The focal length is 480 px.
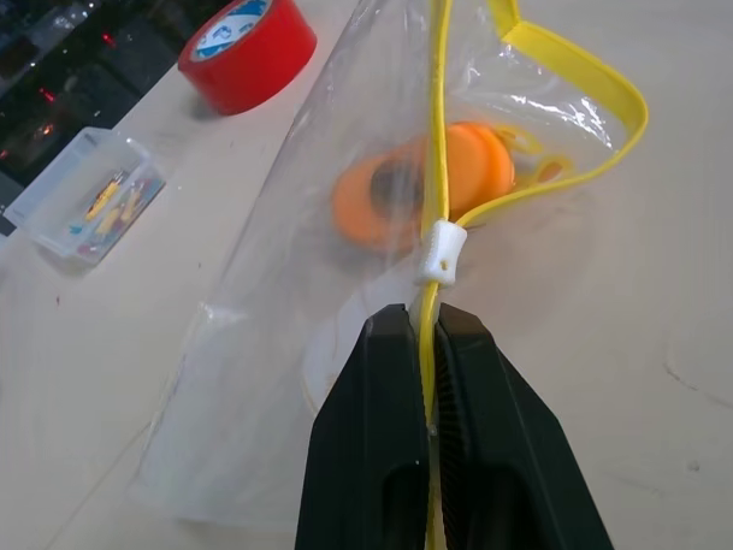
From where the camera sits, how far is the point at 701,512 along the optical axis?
109 millimetres

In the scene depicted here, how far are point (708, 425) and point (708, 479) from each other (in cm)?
1.3

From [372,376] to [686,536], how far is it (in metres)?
0.10

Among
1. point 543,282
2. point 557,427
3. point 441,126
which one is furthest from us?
point 543,282

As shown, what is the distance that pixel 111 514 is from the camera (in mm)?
204

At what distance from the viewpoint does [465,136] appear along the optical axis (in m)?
0.16

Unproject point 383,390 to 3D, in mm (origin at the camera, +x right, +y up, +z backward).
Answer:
(2, -17, -68)

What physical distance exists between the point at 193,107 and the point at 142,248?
174mm

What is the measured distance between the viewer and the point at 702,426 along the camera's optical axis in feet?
0.39

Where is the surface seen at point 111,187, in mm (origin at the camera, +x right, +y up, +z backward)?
(-218, 75, -403)

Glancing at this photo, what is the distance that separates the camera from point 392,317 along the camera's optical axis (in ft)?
0.28

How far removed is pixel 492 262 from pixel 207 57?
1.011ft

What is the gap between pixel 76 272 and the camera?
0.37 metres

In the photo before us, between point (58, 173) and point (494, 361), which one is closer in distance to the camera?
point (494, 361)

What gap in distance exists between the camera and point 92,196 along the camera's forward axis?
1.354 ft

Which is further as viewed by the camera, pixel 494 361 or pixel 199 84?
pixel 199 84

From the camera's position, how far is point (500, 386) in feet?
0.23

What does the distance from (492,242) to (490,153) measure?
0.04 metres

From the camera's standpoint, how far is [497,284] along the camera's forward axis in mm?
170

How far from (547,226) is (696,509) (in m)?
0.10

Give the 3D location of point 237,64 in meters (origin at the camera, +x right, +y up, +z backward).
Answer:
(-0.098, 0.160, -0.359)

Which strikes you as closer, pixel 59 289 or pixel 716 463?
pixel 716 463

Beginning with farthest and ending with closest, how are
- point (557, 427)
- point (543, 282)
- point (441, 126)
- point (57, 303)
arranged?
point (57, 303), point (543, 282), point (441, 126), point (557, 427)
